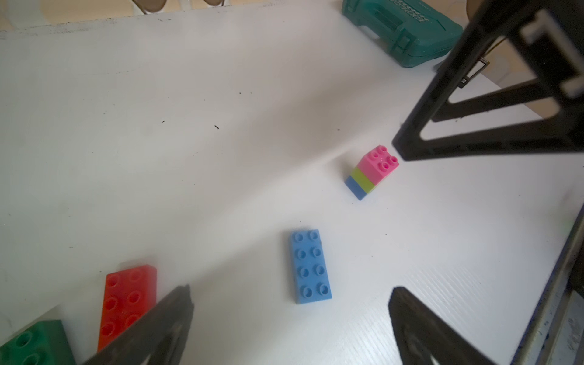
> The dark green brick @ (49, 336): nearer than 8.5 cm to the end effector's fingertips? Yes or no?
No
> Do we move right or left to line up with the blue brick @ (311, 275)?
Right
> Estimate how much forward motion is left before the fingertips draw level with the blue brick @ (311, 275). [centimetres] Round it.
Roughly 8 cm
